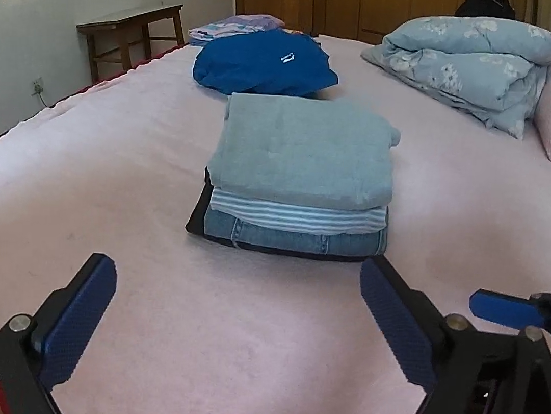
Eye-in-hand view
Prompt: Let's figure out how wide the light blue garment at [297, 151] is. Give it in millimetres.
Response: approximately 184 millimetres

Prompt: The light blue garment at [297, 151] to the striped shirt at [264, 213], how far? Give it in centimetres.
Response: approximately 7.4 centimetres

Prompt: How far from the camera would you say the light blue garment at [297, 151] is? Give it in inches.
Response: approximately 12.7 inches

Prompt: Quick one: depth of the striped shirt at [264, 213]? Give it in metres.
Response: approximately 0.325 metres

